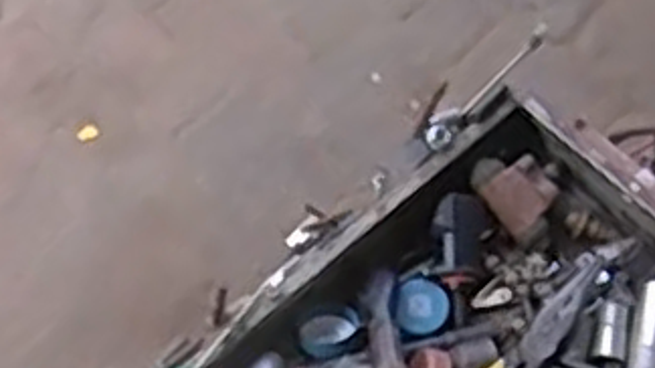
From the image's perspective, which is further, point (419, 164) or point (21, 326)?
point (21, 326)

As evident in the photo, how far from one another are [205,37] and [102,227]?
1.083 feet

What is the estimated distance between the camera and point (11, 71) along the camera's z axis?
6.003 feet

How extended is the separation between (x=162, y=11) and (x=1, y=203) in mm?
374

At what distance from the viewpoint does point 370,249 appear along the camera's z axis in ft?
2.636

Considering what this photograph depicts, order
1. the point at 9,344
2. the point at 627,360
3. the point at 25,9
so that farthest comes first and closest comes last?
the point at 25,9
the point at 9,344
the point at 627,360

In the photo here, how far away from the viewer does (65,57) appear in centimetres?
183.5

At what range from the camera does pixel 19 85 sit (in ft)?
5.942

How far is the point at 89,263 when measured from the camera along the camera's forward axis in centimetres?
164.8

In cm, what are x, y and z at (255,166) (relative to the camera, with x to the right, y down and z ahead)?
(-9.8, -2.3, 171.6)

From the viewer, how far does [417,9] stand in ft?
5.933

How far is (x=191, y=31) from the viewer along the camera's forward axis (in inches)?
72.01

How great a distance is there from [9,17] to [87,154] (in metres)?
0.292

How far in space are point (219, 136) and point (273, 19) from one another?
0.207 metres

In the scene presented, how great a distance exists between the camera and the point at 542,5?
1776 millimetres

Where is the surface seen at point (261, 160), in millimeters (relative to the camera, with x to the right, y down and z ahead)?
(-90, -31, 1719)

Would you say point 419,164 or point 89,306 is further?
point 89,306

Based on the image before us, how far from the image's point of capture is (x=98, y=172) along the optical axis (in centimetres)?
171.3

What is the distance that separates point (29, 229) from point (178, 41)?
351 millimetres

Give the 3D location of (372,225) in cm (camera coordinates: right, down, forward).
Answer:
(2.9, 2.7, 79.2)

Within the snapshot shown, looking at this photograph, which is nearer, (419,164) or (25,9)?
(419,164)

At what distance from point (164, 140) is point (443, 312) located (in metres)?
0.994

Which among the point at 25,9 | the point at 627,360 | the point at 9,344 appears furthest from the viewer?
the point at 25,9
